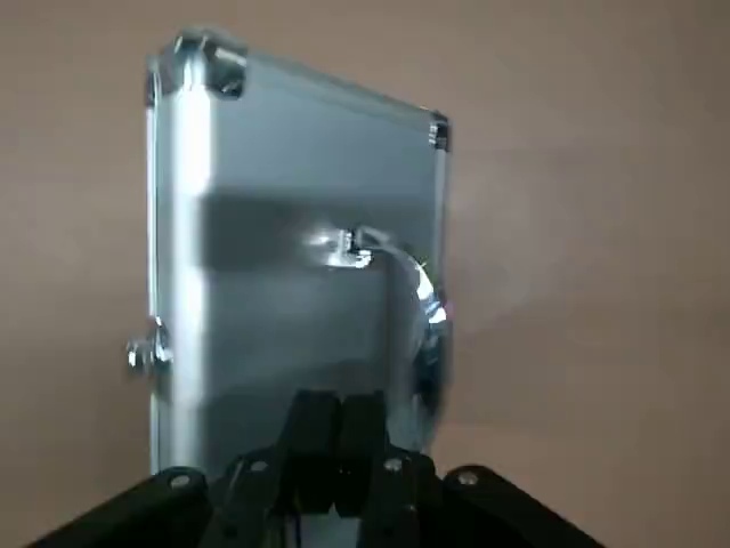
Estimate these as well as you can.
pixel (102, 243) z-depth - 16.4 inches.
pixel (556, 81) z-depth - 15.2 inches.
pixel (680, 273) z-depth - 15.7 inches.
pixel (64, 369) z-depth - 17.0 inches.
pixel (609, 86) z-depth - 15.1 inches.
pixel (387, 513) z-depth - 3.3 inches.
